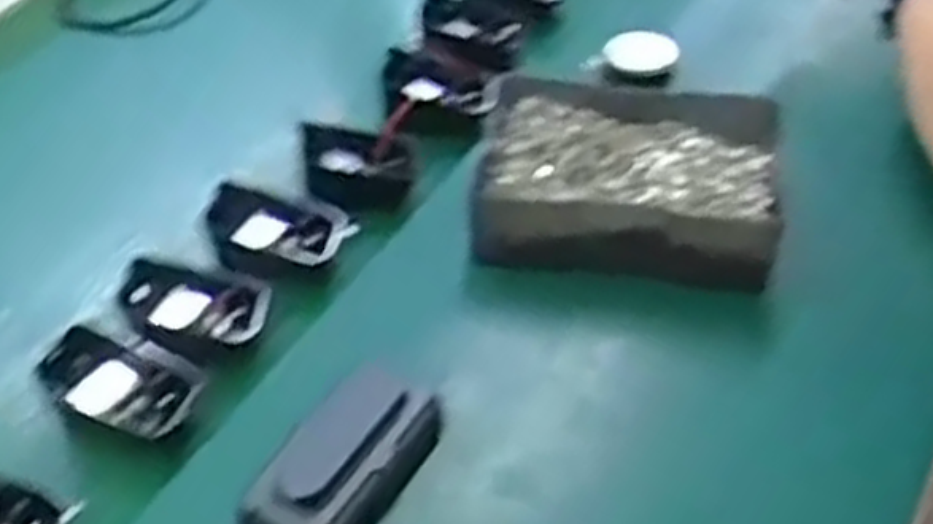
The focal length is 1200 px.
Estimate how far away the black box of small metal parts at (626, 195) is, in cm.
64.4
